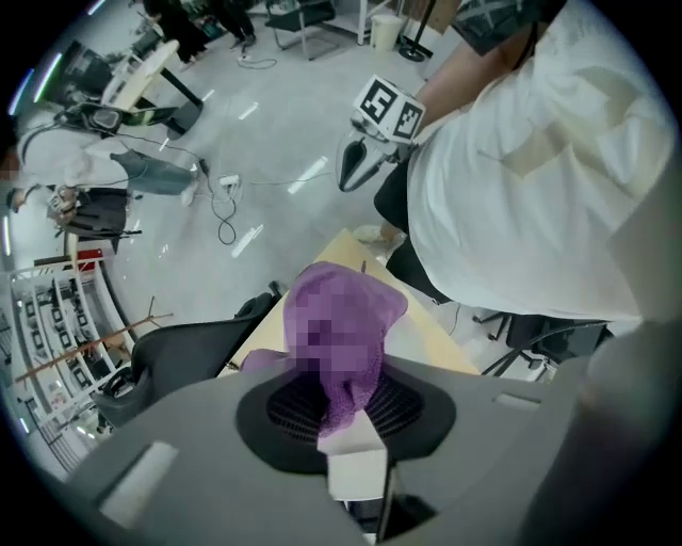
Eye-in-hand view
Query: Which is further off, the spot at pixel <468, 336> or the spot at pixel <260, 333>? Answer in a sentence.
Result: Between the spot at pixel <468, 336> and the spot at pixel <260, 333>, the greater distance from the camera belongs to the spot at pixel <468, 336>.
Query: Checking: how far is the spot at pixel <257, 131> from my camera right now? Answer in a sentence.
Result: Judging by eye, the spot at pixel <257, 131> is 39.5 in from the camera.
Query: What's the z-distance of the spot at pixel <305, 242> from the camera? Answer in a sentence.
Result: The range from the camera to the spot at pixel <305, 242> is 45.5 in.
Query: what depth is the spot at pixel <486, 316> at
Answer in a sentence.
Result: Along the camera's viewing axis, the spot at pixel <486, 316> is 45.3 in out.
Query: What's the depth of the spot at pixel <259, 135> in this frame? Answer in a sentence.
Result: The distance between the lens and the spot at pixel <259, 135> is 39.9 in.
